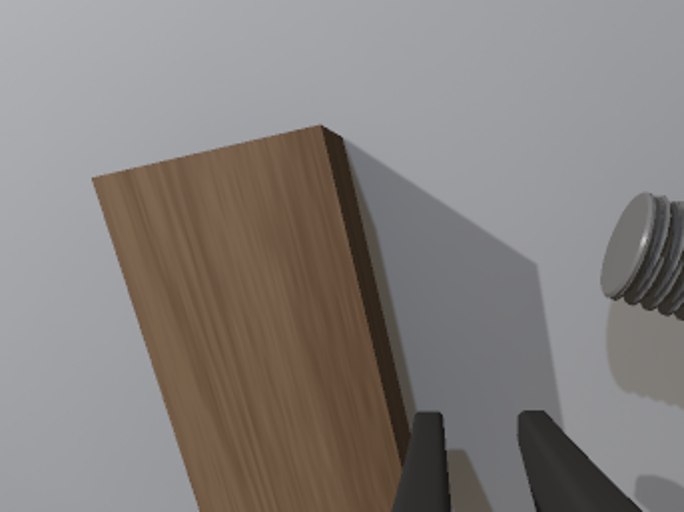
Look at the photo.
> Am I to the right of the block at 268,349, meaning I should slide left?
yes
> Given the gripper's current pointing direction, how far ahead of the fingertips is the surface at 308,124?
around 0.018 metres
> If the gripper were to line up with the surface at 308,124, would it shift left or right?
left
